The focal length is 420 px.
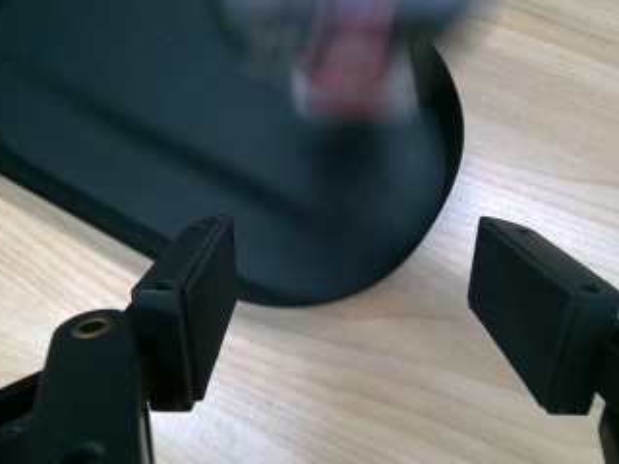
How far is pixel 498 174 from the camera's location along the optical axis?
202 millimetres

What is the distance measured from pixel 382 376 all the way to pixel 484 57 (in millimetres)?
170

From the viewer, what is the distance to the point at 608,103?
204 millimetres

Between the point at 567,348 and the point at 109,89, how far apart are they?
24.7 cm

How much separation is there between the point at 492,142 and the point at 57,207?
0.748ft

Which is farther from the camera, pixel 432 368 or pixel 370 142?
pixel 370 142

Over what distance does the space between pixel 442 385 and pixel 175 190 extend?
160mm

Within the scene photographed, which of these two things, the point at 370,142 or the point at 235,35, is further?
the point at 235,35

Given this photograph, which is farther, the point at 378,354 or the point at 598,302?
the point at 378,354

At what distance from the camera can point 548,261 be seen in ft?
0.257

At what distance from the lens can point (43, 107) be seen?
0.238 meters

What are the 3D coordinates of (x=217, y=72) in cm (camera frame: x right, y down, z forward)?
(-5.0, -8.7, 23.0)

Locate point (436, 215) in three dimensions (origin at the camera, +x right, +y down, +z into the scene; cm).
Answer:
(6.0, -0.8, 19.7)

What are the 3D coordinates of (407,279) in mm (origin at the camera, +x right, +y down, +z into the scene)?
(46, 22, 196)

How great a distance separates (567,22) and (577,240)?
11.8 centimetres

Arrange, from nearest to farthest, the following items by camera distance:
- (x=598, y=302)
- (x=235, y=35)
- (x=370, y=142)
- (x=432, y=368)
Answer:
(x=598, y=302) < (x=432, y=368) < (x=370, y=142) < (x=235, y=35)

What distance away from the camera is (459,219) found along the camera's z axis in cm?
20.0

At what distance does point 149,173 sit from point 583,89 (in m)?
0.226

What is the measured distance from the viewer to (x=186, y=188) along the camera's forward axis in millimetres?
217

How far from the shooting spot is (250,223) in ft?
0.688

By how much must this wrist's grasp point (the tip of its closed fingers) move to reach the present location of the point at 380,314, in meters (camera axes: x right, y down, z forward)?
(0.022, 0.032, 0.082)

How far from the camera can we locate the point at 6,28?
0.831 ft

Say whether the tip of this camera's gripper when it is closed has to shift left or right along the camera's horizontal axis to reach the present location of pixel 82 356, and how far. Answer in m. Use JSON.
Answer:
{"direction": "left", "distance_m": 0.044}

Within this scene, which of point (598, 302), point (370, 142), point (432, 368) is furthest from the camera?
point (370, 142)

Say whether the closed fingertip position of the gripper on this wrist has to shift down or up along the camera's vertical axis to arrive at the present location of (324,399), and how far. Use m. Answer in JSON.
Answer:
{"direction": "down", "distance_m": 0.069}

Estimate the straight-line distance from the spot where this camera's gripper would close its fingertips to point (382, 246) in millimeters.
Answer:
90

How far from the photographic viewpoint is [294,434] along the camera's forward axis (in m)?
0.187
